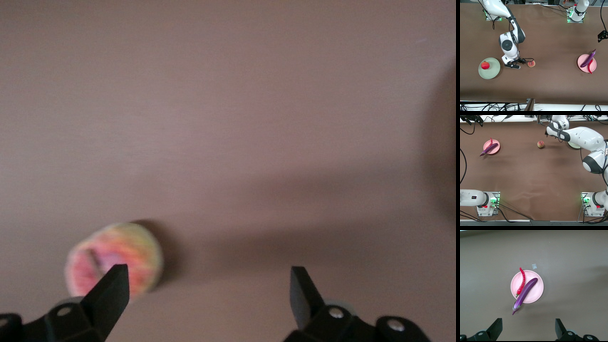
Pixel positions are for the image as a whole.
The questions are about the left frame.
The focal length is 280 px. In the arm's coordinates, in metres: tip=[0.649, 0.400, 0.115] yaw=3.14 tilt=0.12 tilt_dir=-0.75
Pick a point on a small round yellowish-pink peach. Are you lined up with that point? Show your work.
Small round yellowish-pink peach: pixel (107, 255)
Spot straight below the gripper: (228, 228)
Offset right in the picture ≈ -0.089 m
Offset up in the picture ≈ -0.006 m
Picture right, in the arm's axes = (cos(yaw), sin(yaw)) = (cos(3.14), sin(3.14)) = (-1.000, 0.002)
Picture up, in the arm's axes = (-sin(yaw), cos(yaw)) = (-0.002, -1.000)
Move = offset right · picture right + offset up · picture up = -0.089 · (-1.000, 0.002) + (-0.006) · (-0.002, -1.000) = (0.089, 0.006) m
Goal = tip + move = (0.649, 0.400) + (0.089, 0.006) = (0.738, 0.406) m
Distance to move = √(0.089² + 0.006²) = 0.089 m
Lined up (within 0.02 m)? 0.089 ≥ 0.02, so no
